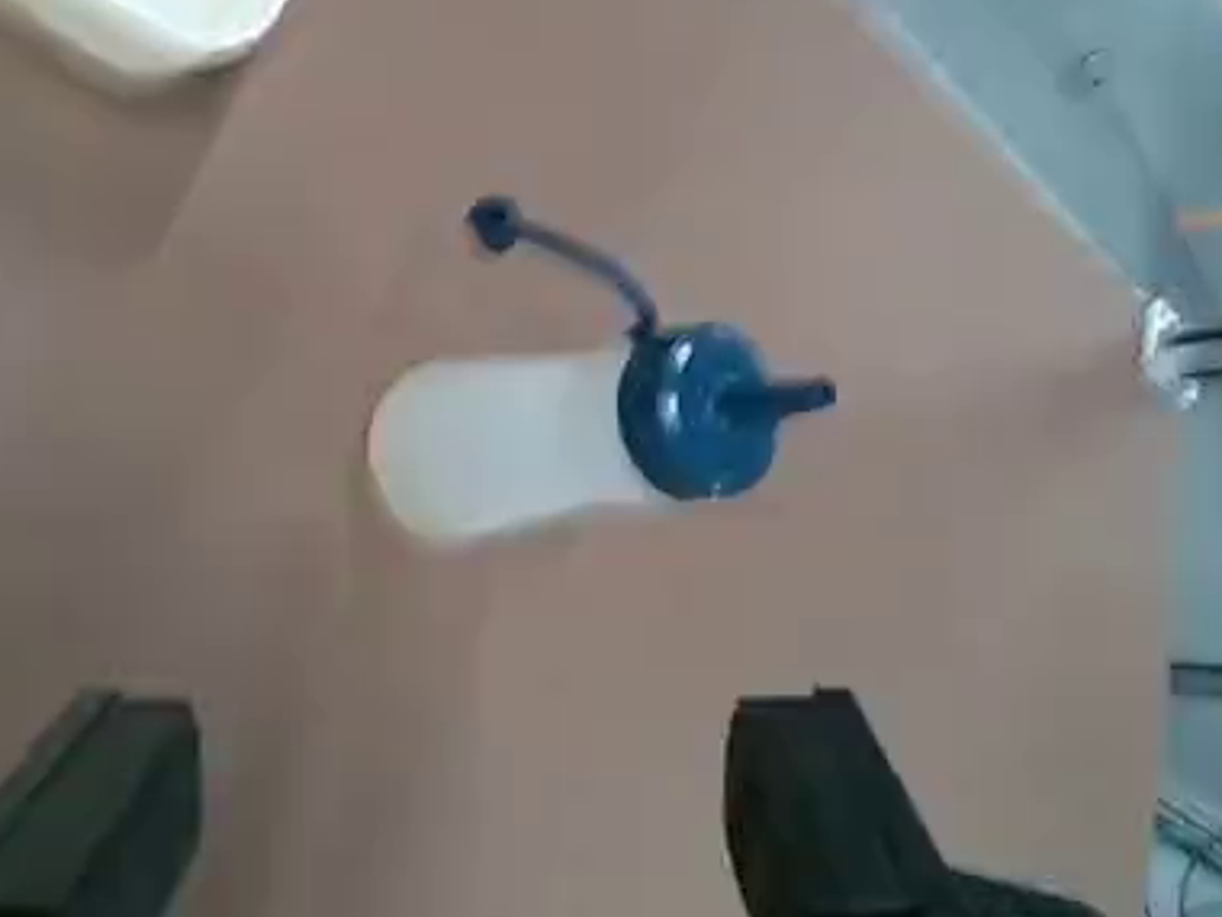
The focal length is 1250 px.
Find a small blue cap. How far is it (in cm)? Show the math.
Pixel: (702, 403)
Edge pixels: (666, 490), (750, 341)
Apparent size = sqrt((750 - 666)**2 + (490 - 341)**2) = 171 px
Physical size ~ 5.5 cm
Depth = focal length * physical size / apparent size = 1250 * 5.5 / 171 = 40.2 cm
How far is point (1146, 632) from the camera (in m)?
0.806
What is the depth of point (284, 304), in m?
0.469
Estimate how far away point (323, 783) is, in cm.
44.6
